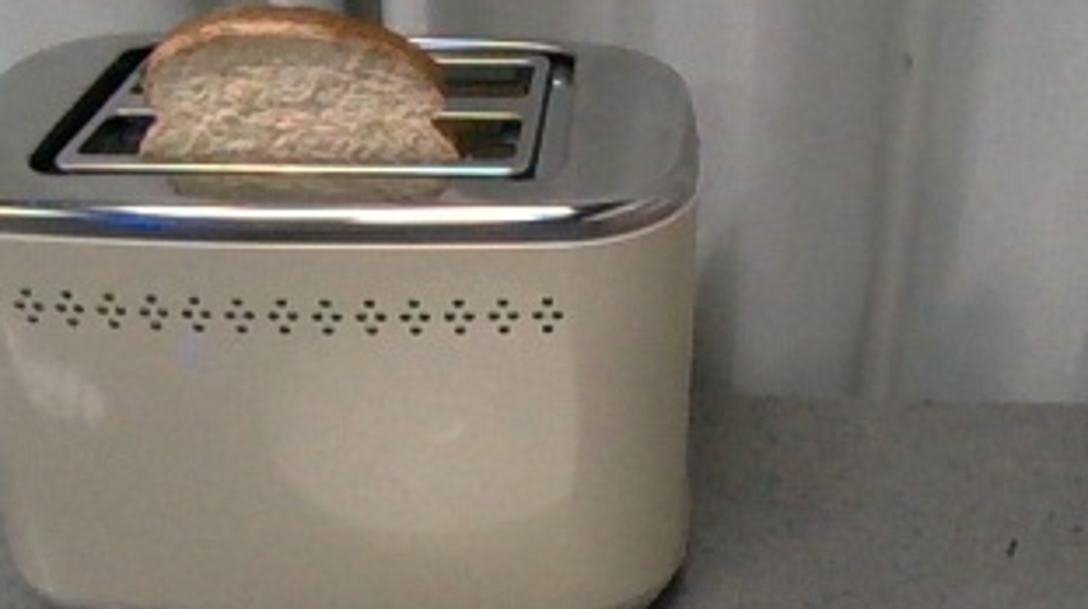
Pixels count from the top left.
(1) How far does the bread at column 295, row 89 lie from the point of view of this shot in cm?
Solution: Seen from the camera, the bread at column 295, row 89 lies at a depth of 42.8 centimeters.
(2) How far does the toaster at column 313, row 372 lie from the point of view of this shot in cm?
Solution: Seen from the camera, the toaster at column 313, row 372 lies at a depth of 43.7 centimeters.
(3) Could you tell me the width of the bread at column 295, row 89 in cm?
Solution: Width-wise, the bread at column 295, row 89 comes in at 4.9 centimeters.
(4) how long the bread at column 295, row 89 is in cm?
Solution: The real-world length of the bread at column 295, row 89 comes to approximately 9.3 centimeters.
